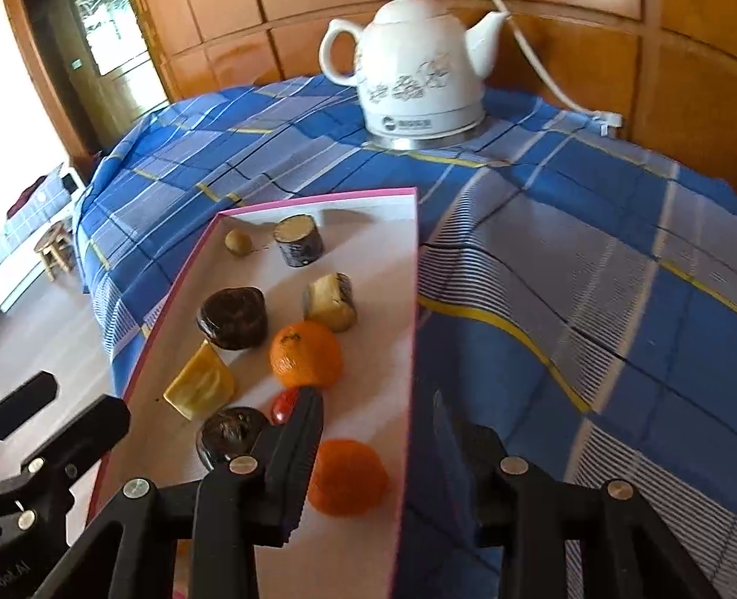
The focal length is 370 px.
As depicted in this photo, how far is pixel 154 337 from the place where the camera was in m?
0.236

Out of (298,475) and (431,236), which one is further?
(431,236)

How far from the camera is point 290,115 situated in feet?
1.825

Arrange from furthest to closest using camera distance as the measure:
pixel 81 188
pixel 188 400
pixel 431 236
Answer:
pixel 81 188 > pixel 431 236 > pixel 188 400

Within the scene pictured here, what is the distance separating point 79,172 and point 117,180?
168.0 cm

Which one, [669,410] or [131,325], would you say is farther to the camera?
[131,325]

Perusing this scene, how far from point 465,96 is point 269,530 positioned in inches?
15.98

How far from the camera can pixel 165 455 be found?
19.9 cm

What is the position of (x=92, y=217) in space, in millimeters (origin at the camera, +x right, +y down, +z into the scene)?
(-500, -147, 513)

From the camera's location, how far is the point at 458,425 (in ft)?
0.309

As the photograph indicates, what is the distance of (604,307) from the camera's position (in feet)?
0.701

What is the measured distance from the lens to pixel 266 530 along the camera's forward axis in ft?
0.209

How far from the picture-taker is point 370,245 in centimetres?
28.6

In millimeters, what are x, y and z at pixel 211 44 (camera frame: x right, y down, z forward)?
(-471, -751, 820)

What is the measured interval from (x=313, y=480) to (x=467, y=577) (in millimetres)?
83

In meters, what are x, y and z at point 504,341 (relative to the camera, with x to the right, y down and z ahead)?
(0.072, 0.023, 0.185)

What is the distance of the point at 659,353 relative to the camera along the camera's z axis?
0.184 m

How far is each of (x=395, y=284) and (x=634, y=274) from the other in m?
0.186

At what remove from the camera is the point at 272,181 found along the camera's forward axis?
0.388 m

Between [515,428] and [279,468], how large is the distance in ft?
0.381

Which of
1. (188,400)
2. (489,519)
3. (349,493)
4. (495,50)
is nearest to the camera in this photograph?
(489,519)

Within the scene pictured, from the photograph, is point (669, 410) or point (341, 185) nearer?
point (669, 410)

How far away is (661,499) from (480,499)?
0.523 ft
